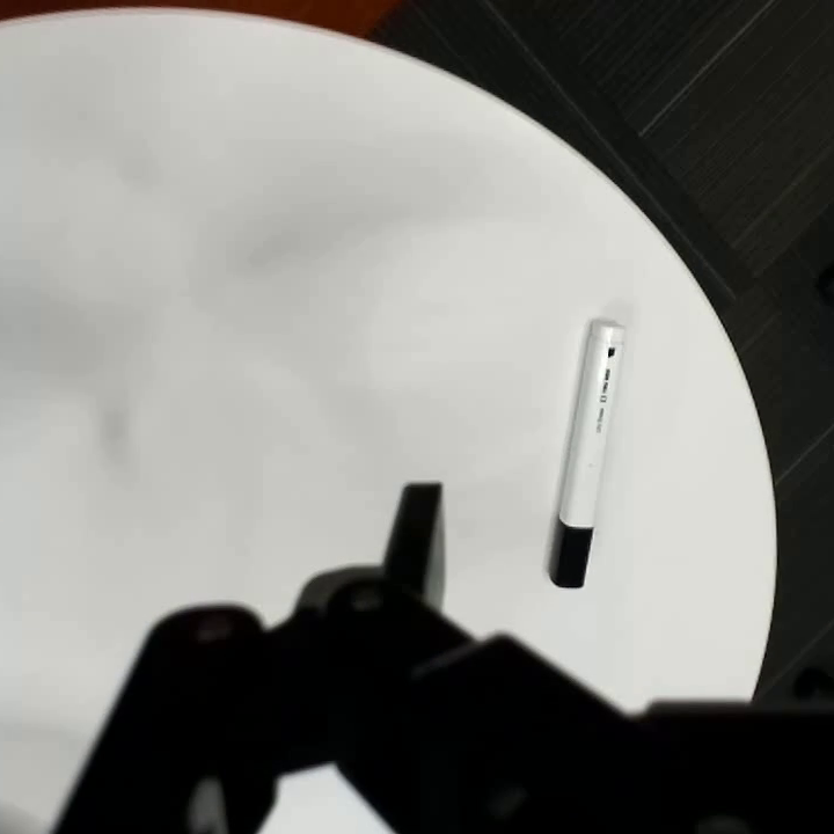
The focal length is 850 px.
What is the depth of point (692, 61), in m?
1.137
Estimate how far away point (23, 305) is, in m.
0.364
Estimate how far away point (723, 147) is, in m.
1.185
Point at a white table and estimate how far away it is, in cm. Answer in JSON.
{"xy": [284, 371], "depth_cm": 39.8}
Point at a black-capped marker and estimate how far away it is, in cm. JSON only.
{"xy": [590, 445], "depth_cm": 42.6}
